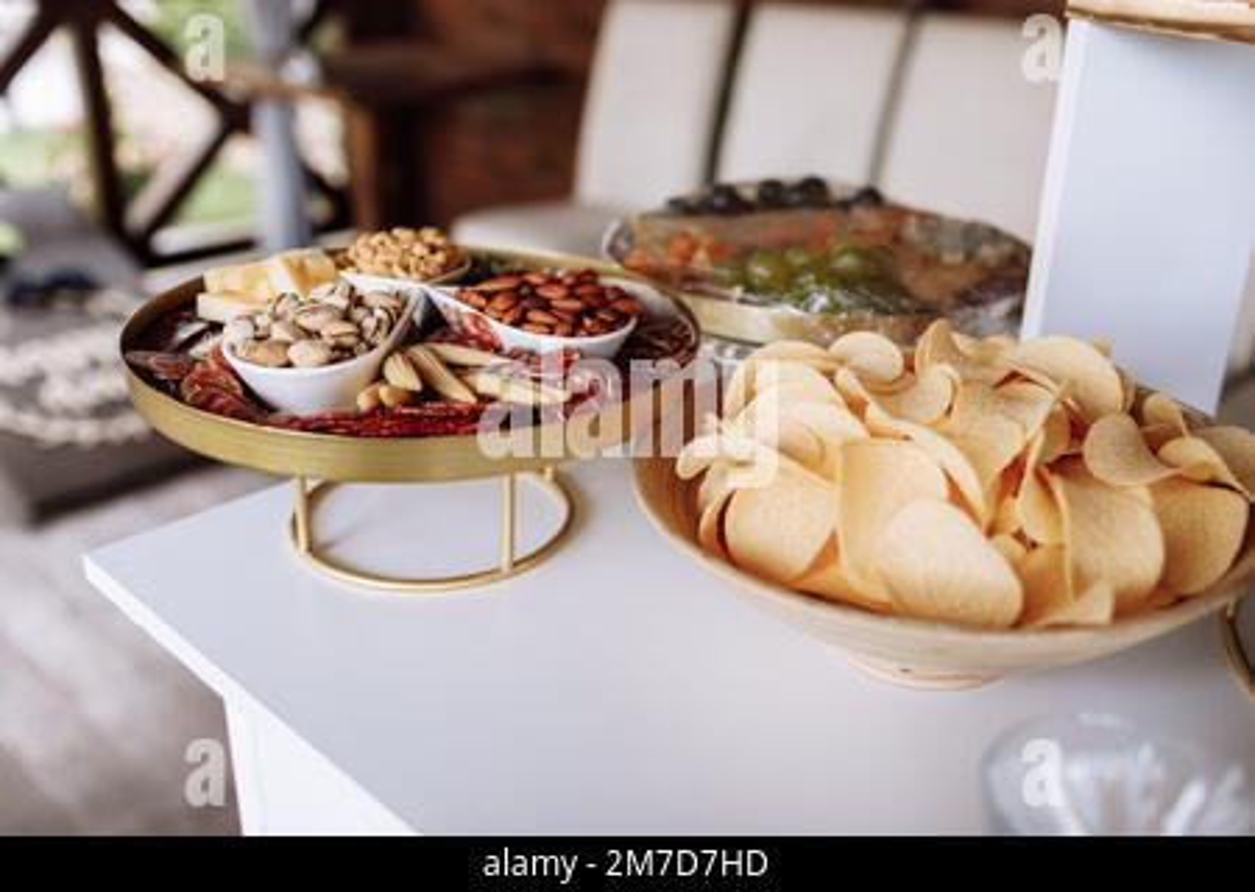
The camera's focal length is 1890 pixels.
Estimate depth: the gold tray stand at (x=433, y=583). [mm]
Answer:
1060 mm
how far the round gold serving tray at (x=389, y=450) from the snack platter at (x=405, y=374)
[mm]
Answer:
73 mm
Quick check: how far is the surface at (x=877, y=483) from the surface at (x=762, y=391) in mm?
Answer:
89 mm
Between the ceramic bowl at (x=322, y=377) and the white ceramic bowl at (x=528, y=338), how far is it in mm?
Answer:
127 mm
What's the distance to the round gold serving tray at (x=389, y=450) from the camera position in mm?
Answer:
996 mm
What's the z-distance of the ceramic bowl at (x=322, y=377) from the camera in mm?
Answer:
1037 mm
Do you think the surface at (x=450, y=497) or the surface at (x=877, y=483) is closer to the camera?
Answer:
the surface at (x=877, y=483)
